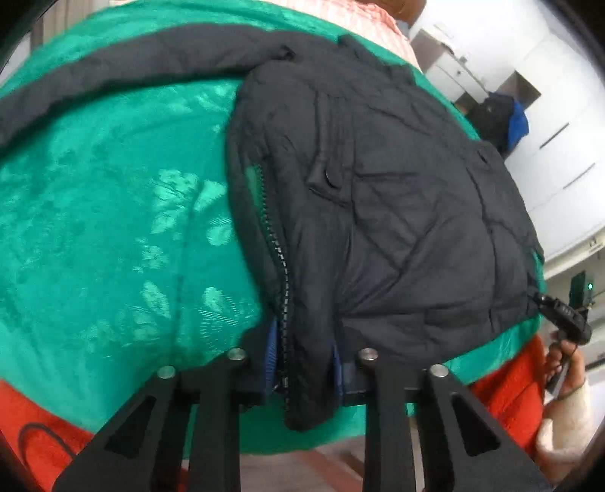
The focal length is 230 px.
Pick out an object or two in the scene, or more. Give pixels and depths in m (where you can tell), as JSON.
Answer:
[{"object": "orange cover", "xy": [507, 382]}, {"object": "zipper", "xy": [286, 298], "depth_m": 0.090}, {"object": "black quilted jacket", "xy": [378, 197], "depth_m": 0.136}]

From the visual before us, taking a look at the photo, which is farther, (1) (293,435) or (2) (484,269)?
(2) (484,269)

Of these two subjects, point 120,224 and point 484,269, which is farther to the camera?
point 484,269

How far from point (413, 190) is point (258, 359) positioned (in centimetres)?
14.4

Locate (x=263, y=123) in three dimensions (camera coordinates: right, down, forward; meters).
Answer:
(-0.023, -0.080, 0.130)

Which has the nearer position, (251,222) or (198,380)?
(198,380)

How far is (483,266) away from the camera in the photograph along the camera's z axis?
15.3 cm

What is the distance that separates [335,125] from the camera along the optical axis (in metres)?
0.154

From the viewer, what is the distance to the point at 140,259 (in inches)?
3.78

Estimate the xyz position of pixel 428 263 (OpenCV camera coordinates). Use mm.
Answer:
(81, 7, 131)

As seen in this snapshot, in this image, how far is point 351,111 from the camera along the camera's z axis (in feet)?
0.563

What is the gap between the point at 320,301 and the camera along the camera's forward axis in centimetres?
8.7

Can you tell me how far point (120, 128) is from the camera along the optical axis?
112 millimetres

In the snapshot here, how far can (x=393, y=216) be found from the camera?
0.133 metres

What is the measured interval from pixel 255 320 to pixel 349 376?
0.056 meters

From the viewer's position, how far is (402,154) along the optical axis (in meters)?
0.161

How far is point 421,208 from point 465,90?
2.080 m

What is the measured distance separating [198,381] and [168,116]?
169 millimetres
